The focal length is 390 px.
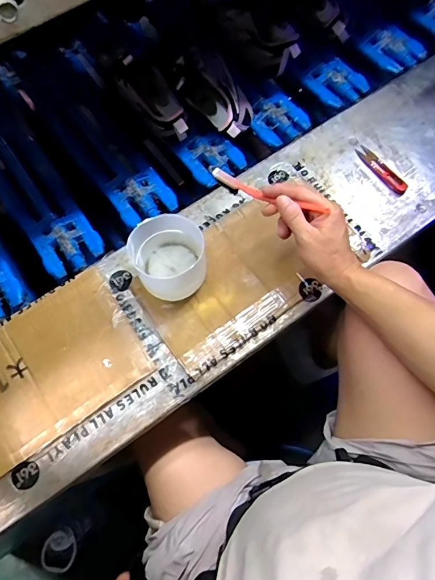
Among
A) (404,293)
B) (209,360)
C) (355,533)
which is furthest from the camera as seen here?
(209,360)

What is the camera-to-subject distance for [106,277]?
55.6cm

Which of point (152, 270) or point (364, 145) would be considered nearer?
point (152, 270)

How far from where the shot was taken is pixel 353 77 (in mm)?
716

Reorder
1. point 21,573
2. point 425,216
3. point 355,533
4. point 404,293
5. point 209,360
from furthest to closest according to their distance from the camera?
point 21,573
point 425,216
point 209,360
point 404,293
point 355,533

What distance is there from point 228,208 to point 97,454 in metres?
0.39

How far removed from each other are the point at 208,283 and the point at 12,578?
41.77 inches

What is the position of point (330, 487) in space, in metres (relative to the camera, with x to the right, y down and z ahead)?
(0.112, 0.194, 0.381)

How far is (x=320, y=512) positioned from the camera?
0.34m

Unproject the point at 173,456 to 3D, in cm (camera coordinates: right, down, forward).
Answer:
(-6.9, 25.8, 60.3)

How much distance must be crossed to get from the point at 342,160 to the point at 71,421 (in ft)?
1.80

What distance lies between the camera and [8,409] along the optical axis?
497 mm

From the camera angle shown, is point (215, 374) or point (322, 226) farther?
point (215, 374)

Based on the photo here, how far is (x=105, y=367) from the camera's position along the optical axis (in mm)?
514

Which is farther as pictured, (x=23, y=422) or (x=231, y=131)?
(x=231, y=131)

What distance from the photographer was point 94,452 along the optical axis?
0.48 meters

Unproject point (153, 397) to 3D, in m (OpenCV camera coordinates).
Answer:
(-0.083, 0.140, 0.506)

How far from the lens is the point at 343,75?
0.72 m

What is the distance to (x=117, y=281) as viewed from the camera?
558 mm

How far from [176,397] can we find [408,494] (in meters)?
0.28

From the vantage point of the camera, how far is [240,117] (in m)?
0.66

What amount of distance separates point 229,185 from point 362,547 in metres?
0.42

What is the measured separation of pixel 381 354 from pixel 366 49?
24.45 inches
